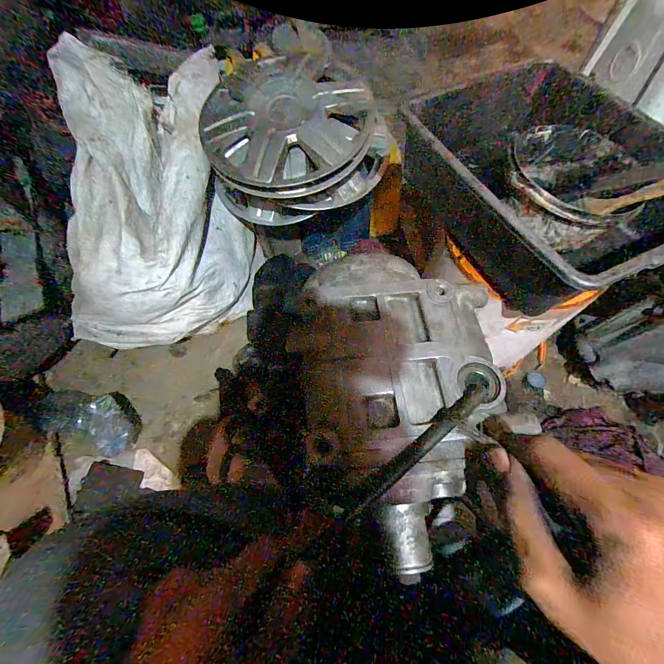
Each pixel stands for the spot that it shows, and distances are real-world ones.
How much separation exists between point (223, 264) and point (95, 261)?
0.25m

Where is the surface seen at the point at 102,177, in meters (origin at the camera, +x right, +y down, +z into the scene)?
(-0.458, -0.308, 0.627)

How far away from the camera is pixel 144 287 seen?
633mm

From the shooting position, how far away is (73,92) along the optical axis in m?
0.62

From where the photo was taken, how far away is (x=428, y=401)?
239 mm

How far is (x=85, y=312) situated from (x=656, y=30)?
135.2 centimetres

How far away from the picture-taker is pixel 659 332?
24.06 inches

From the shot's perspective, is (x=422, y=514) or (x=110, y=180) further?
(x=110, y=180)

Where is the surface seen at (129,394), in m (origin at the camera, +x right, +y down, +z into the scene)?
(-0.515, 0.160, 0.801)

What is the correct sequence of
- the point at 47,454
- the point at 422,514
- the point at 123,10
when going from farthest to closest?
1. the point at 47,454
2. the point at 123,10
3. the point at 422,514

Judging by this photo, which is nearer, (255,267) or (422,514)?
(422,514)

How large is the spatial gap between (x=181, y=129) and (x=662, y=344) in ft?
3.44

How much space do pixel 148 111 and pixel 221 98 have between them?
6.11 inches

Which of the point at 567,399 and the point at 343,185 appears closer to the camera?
the point at 343,185

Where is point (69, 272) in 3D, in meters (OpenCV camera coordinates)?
(-0.548, -0.125, 0.658)

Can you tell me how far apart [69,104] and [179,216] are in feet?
0.96

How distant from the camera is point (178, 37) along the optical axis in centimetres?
66.0

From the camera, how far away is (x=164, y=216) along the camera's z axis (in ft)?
2.17

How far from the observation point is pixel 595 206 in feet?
1.46

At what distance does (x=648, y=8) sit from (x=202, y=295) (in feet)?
3.69

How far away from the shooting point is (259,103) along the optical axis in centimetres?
64.4

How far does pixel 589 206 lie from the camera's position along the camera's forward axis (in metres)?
0.45

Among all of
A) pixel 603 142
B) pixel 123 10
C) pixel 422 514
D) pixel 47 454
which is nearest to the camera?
pixel 422 514
